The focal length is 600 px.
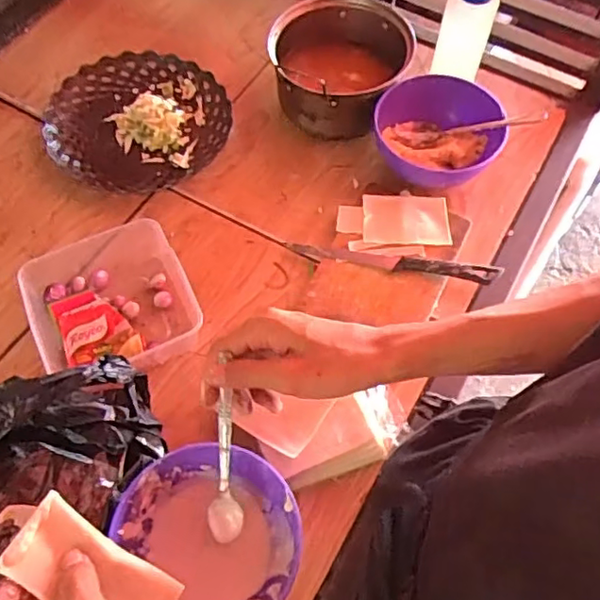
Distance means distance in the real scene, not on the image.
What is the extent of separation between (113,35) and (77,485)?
2.061ft

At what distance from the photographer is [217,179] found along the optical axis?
754 mm

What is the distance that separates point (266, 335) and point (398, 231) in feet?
1.007

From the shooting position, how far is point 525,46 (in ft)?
2.624

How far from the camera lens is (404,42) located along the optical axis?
761mm

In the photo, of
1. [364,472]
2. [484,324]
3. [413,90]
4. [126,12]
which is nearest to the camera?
[484,324]

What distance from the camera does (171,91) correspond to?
2.679 feet

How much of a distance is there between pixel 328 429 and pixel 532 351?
8.38 inches

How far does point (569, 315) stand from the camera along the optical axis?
1.341 feet

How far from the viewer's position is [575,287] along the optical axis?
0.425 m

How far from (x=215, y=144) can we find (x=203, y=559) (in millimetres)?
496

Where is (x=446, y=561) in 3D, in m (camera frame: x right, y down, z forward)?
(0.083, 0.148, 0.340)

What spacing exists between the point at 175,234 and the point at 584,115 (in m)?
0.561

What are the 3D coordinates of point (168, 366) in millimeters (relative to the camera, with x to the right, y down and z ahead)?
(-138, 70, 629)

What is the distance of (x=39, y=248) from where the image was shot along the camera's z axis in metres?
0.718

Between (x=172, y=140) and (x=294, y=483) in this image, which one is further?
(x=172, y=140)

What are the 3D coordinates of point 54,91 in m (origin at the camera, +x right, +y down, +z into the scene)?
(-0.330, -0.280, 0.808)

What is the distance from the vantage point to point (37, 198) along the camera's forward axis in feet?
2.376

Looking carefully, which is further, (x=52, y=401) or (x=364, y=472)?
(x=364, y=472)

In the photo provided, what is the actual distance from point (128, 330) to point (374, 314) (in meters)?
0.262

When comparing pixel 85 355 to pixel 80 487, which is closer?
pixel 80 487

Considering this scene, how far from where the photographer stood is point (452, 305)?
2.208 ft

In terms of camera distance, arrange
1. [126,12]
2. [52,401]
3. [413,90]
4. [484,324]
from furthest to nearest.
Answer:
1. [126,12]
2. [413,90]
3. [52,401]
4. [484,324]
